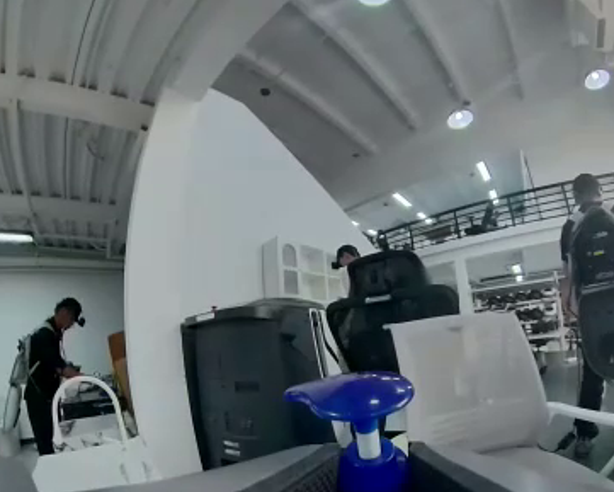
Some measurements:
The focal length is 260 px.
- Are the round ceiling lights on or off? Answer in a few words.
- They are switched on.
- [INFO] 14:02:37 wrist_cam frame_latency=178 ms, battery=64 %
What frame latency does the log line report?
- The log line reports a frame latency of 178 ms.
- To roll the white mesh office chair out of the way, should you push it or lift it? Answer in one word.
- Push
- ok so the surface at (352,174) and the surface at (392,280), which one is further away from the camera in this shot
Answer in a sentence.
- Seen from the camera, of the surface at (352,174) and the surface at (392,280) the further one is the surface at (352,174).
- Not the pixel distance, the real one: how far is the blue pump seen at (364,457) from the surface at (514,443) (inches)? Answer in a sentence.
- The surface at (514,443) lies at a distance from the blue pump seen at (364,457) of about 33.4 in.
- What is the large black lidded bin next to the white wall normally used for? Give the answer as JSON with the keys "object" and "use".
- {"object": "black bin", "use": "holding rubbish"}
- Estimate the camera's range to the blue pump seen at (364,457). Use inches. Answer in a sentence.
- In this image, the depth of the blue pump seen at (364,457) is roughly 2.8 in.
